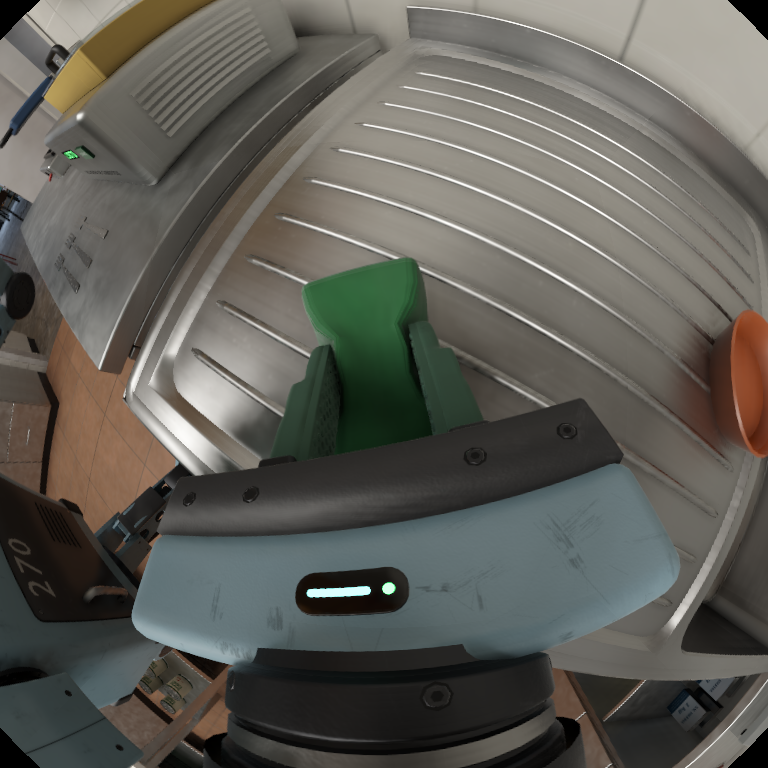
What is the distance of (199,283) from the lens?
0.736 ft

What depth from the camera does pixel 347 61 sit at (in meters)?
0.27

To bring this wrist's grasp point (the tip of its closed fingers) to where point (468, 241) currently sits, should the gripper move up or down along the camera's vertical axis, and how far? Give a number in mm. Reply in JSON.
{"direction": "up", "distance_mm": 87}

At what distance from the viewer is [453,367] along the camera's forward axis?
0.11m

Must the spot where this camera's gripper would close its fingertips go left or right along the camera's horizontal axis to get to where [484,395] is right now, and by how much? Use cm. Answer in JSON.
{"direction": "right", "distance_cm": 6.8}

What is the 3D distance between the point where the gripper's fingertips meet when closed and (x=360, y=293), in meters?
0.03

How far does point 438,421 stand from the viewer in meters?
0.09

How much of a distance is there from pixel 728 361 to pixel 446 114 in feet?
1.10

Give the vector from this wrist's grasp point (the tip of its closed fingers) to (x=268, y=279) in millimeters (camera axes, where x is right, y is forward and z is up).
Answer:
(-85, 69, 65)

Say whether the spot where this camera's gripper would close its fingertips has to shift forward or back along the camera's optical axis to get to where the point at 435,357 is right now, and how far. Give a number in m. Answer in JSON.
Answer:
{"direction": "back", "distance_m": 0.038}

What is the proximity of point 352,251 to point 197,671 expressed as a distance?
5.654ft

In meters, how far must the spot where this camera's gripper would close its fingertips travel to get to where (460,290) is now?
0.09

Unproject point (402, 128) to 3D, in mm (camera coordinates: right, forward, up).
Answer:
(18, 227, 245)

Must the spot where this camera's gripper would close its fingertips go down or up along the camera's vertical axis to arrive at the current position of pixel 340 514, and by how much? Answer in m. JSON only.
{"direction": "down", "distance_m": 0.041}

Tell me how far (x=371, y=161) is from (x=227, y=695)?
0.32m

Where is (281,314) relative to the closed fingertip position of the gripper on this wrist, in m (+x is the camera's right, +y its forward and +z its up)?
(-0.070, 0.063, 0.035)

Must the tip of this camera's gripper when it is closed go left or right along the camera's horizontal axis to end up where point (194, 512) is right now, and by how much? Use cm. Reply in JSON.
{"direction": "left", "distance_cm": 4.2}

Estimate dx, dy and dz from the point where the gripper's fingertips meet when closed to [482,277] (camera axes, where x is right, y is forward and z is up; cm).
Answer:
(7.3, 4.7, 5.7)

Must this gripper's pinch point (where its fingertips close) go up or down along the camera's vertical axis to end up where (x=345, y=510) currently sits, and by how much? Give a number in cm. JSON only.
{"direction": "down", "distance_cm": 4.1}

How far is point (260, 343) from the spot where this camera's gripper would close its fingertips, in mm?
107
